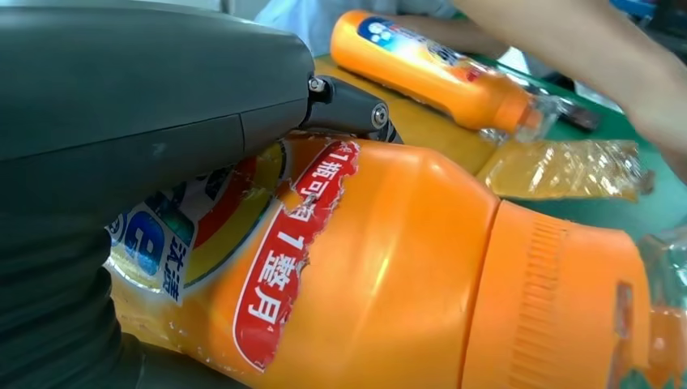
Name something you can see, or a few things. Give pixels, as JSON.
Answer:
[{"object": "bottle", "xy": [389, 267]}]

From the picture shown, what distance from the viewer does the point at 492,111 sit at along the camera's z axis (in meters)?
0.341

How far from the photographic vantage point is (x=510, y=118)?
336mm

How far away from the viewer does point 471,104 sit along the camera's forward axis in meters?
0.345
